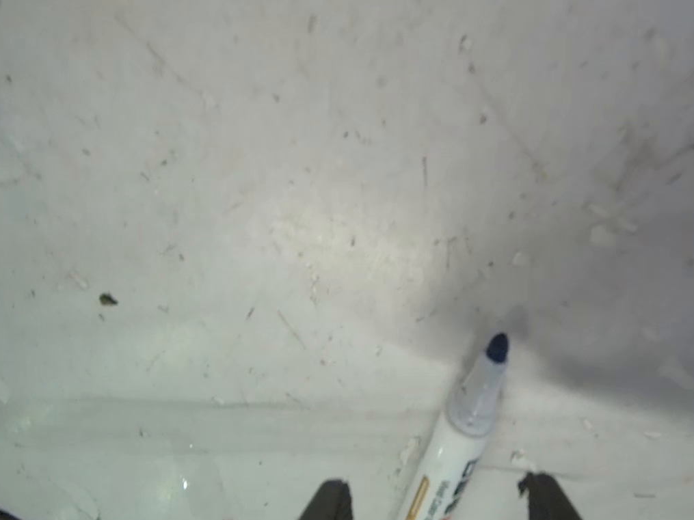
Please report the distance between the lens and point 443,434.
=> It's about 4.5 inches away.
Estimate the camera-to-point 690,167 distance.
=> Approximately 3.1 inches.
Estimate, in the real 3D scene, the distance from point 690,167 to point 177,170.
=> That's roughly 4.8 inches.
